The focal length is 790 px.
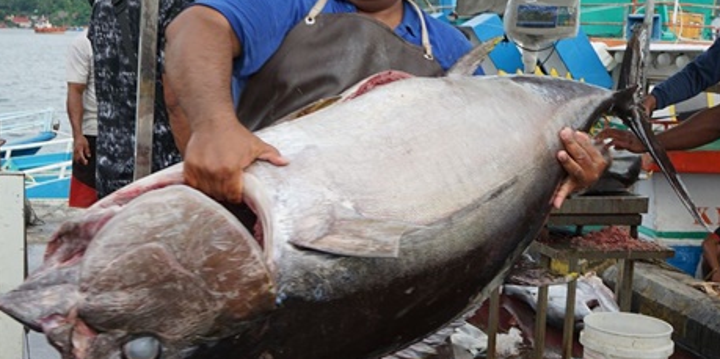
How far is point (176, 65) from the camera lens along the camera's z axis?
6.01 ft

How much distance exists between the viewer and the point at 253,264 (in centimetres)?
144

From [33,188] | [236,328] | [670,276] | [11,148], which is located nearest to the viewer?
[236,328]

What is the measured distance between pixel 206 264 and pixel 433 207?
570mm

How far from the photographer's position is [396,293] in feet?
5.54

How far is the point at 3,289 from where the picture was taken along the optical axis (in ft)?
9.87

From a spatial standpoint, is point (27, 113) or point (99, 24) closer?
point (99, 24)

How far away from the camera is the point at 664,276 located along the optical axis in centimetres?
633

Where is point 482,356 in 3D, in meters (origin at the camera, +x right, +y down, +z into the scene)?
(0.78, 1.14, 5.20)

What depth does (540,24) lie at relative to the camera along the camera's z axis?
5927 mm

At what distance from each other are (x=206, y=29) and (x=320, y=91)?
0.36m

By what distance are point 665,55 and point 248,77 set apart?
33.1 ft

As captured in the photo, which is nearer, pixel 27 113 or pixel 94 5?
pixel 94 5

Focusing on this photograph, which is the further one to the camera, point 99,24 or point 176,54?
point 99,24

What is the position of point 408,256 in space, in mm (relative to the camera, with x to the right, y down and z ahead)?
(101, 161, 1681)

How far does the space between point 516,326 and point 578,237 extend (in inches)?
65.9

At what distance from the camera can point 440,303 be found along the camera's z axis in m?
1.83

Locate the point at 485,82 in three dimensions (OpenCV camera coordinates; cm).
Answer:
(34, -26, 215)

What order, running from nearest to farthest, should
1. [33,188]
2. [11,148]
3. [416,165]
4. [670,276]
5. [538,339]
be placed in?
[416,165] < [538,339] < [670,276] < [33,188] < [11,148]

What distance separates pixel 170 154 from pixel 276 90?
1.59 m

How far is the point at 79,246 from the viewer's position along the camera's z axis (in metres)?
1.50

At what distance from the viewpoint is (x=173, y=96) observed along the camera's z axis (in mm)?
1850

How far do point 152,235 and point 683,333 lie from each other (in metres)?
5.06
